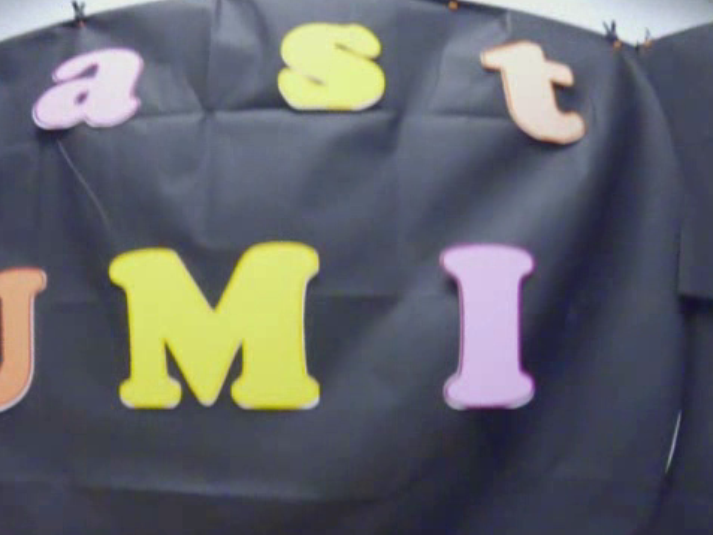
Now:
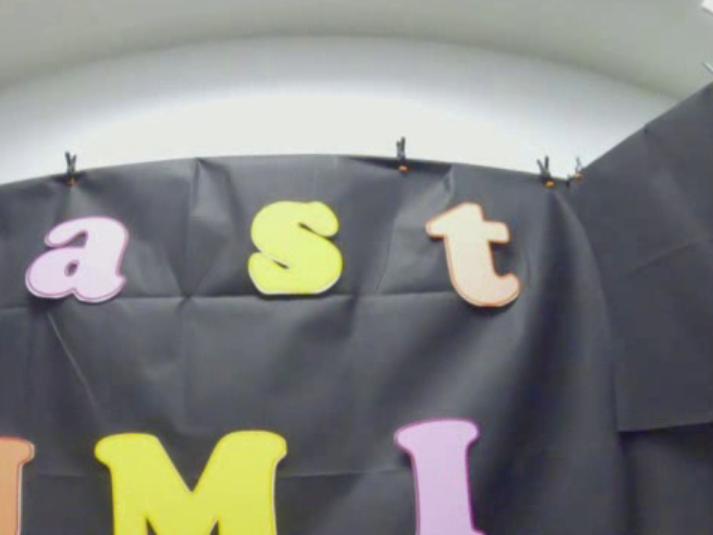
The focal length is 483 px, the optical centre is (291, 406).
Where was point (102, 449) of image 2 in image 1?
[117, 268]
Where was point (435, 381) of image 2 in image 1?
[488, 208]
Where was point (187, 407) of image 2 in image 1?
[209, 219]
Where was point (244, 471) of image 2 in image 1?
[271, 288]
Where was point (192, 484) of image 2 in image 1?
[214, 303]
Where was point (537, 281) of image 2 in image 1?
[603, 129]
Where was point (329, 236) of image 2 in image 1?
[370, 57]
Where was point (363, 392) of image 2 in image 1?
[407, 211]
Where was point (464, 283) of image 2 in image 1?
[522, 114]
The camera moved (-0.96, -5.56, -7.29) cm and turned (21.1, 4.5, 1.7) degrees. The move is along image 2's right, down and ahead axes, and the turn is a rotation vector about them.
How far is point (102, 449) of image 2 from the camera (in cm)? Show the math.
Same point in image 1: (117, 268)
Lens distortion: too large to triangulate
Estimated depth ≈ 82.8 cm
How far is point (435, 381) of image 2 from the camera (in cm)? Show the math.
Same point in image 1: (488, 208)
Lens distortion: too large to triangulate
Estimated depth ≈ 90.2 cm
